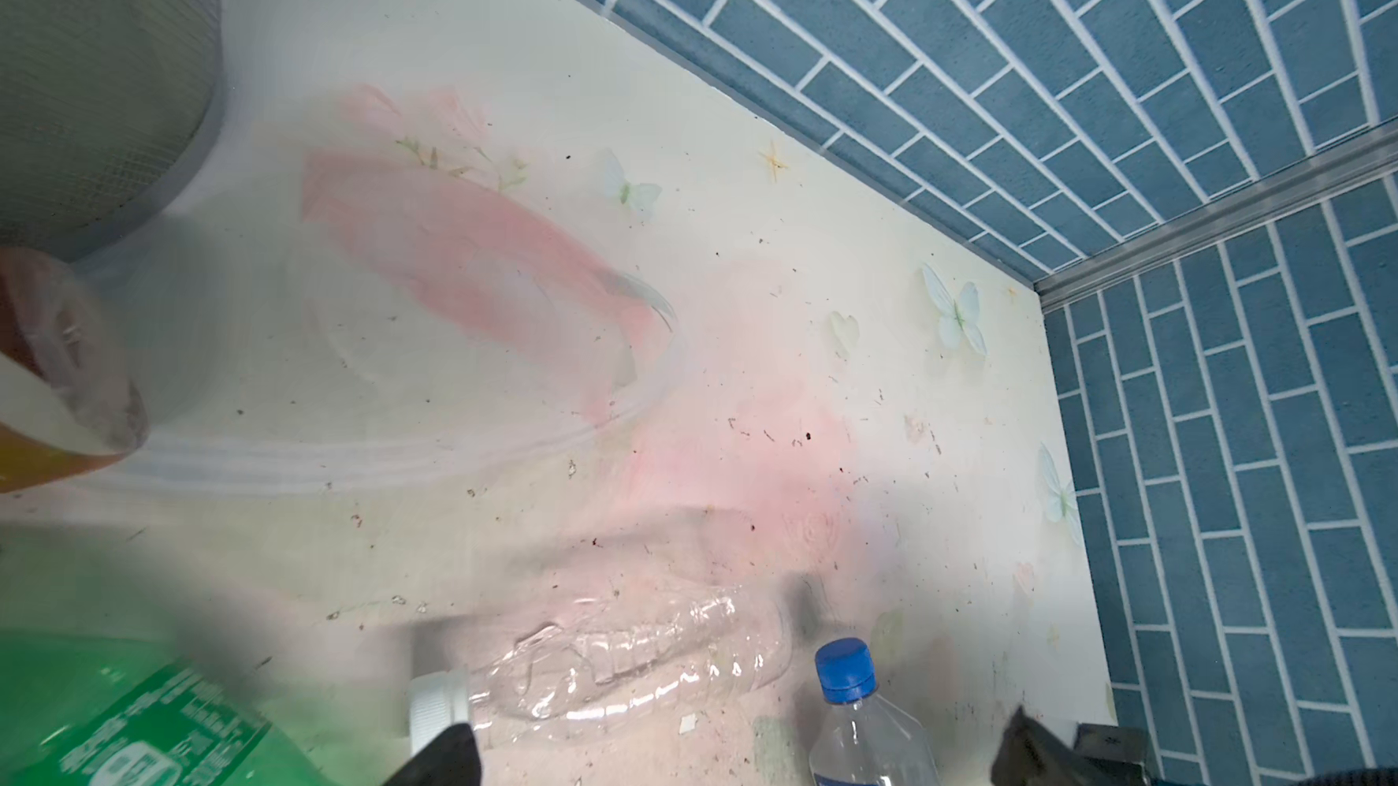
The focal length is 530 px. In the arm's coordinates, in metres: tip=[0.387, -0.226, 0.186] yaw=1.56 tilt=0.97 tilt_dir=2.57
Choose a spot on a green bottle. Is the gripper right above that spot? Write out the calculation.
Green bottle: pixel (144, 775)
Where the gripper would land: (476, 674)
Gap right in the picture ≈ -0.087 m
Gap up in the picture ≈ -0.013 m
Picture right, in the arm's axes = (cos(yaw), sin(yaw)) = (cos(1.56), sin(1.56)) = (0.011, 1.000)
Picture up, in the arm's axes = (-sin(yaw), cos(yaw)) = (-1.000, 0.011)
Move = gap right × picture right + gap up × picture up = -0.087 × (0.011, 1.000) + (-0.013) × (-1.000, 0.011) = (0.012, -0.087) m
Target = tip + move = (0.387, -0.226) + (0.012, -0.087) = (0.399, -0.313) m
Length of the move = √(0.012² + (-0.087)²) = 0.088 m
Lined up (within 0.02 m)? 0.088 ≥ 0.02, so no
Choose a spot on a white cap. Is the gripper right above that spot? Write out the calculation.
White cap: pixel (438, 693)
Where the gripper would land: (476, 674)
Gap right in the picture ≈ -0.017 m
Gap up in the picture ≈ -0.004 m
Picture right, in the arm's axes = (cos(yaw), sin(yaw)) = (cos(1.56), sin(1.56)) = (0.011, 1.000)
Picture up, in the arm's axes = (-sin(yaw), cos(yaw)) = (-1.000, 0.011)
Move = gap right × picture right + gap up × picture up = -0.017 × (0.011, 1.000) + (-0.004) × (-1.000, 0.011) = (0.004, -0.017) m
Target = tip + move = (0.387, -0.226) + (0.004, -0.017) = (0.391, -0.243) m
Length of the move = √(0.004² + (-0.017)²) = 0.017 m
Lined up (within 0.02 m)? 0.017 < 0.02, so yes
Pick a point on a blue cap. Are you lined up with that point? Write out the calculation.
Blue cap: pixel (843, 660)
Where the gripper would land: (476, 674)
Gap right in the picture ≈ 0.168 m
Gap up in the picture ≈ 0.001 m
Picture right, in the arm's axes = (cos(yaw), sin(yaw)) = (cos(1.56), sin(1.56)) = (0.011, 1.000)
Picture up, in the arm's axes = (-sin(yaw), cos(yaw)) = (-1.000, 0.011)
Move = gap right × picture right + gap up × picture up = 0.168 × (0.011, 1.000) + 0.001 × (-1.000, 0.011) = (0.001, 0.168) m
Target = tip + move = (0.387, -0.226) + (0.001, 0.168) = (0.388, -0.058) m
Length of the move = √(0.001² + 0.168²) = 0.168 m
Lined up (within 0.02 m)? 0.168 ≥ 0.02, so no
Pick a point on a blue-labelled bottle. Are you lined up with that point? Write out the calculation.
Blue-labelled bottle: pixel (869, 758)
Where the gripper would land: (476, 674)
Gap right in the picture ≈ 0.177 m
Gap up in the picture ≈ -0.043 m
Picture right, in the arm's axes = (cos(yaw), sin(yaw)) = (cos(1.56), sin(1.56)) = (0.011, 1.000)
Picture up, in the arm's axes = (-sin(yaw), cos(yaw)) = (-1.000, 0.011)
Move = gap right × picture right + gap up × picture up = 0.177 × (0.011, 1.000) + (-0.043) × (-1.000, 0.011) = (0.045, 0.177) m
Target = tip + move = (0.387, -0.226) + (0.045, 0.177) = (0.432, -0.049) m
Length of the move = √(0.045² + 0.177²) = 0.183 m
Lined up (within 0.02 m)? 0.183 ≥ 0.02, so no
